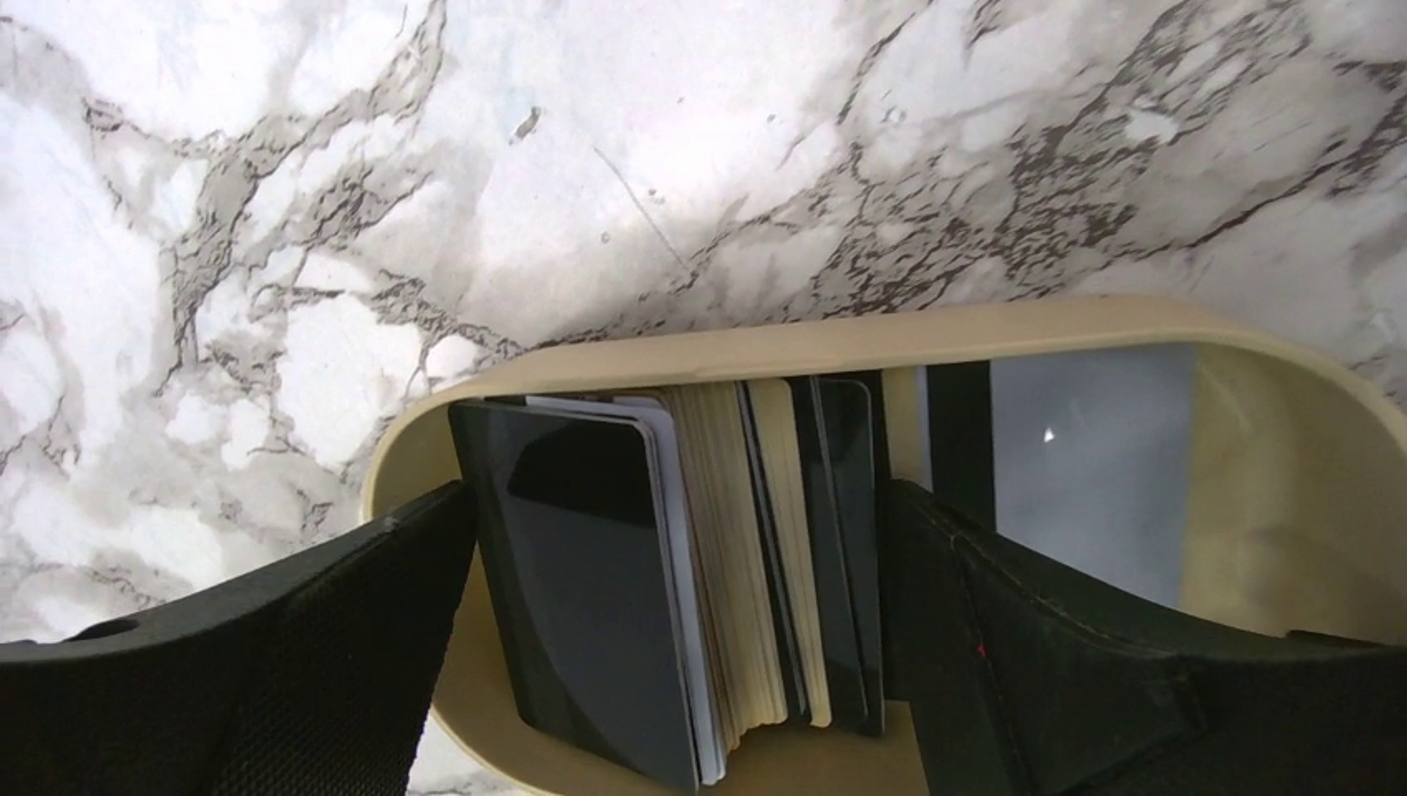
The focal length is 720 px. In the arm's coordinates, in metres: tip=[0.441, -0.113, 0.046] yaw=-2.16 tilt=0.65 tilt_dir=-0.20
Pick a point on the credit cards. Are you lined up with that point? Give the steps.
Credit cards: at (598, 581)
Spot straight below the gripper: (675, 496)
Gap right in the image ≈ -0.012 m
Gap up in the image ≈ -0.015 m
Image right, in the arm's axes = (cos(yaw), sin(yaw)) = (cos(-2.16), sin(-2.16)) = (-0.556, -0.831)
Image up, in the arm's axes = (-sin(yaw), cos(yaw)) = (0.831, -0.556)
Move = gap right × image right + gap up × image up = -0.012 × (-0.556, -0.831) + (-0.015) × (0.831, -0.556) = (-0.006, 0.018) m
Goal = tip + move = (0.441, -0.113) + (-0.006, 0.018) = (0.435, -0.095) m
Distance to move = √((-0.006)² + 0.018²) = 0.019 m
Lined up (within 0.02 m)? 0.019 < 0.02, so yes
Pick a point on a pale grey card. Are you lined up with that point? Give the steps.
Pale grey card: at (1087, 465)
Spot straight below the gripper: (675, 496)
Gap right in the image ≈ 0.082 m
Gap up in the image ≈ 0.007 m
Image right, in the arm's axes = (cos(yaw), sin(yaw)) = (cos(-2.16), sin(-2.16)) = (-0.556, -0.831)
Image up, in the arm's axes = (-sin(yaw), cos(yaw)) = (0.831, -0.556)
Move = gap right × image right + gap up × image up = 0.082 × (-0.556, -0.831) + 0.007 × (0.831, -0.556) = (-0.040, -0.072) m
Goal = tip + move = (0.441, -0.113) + (-0.040, -0.072) = (0.401, -0.185) m
Distance to move = √((-0.040)² + (-0.072)²) = 0.082 m
Lined up (within 0.02 m)? 0.082 ≥ 0.02, so no
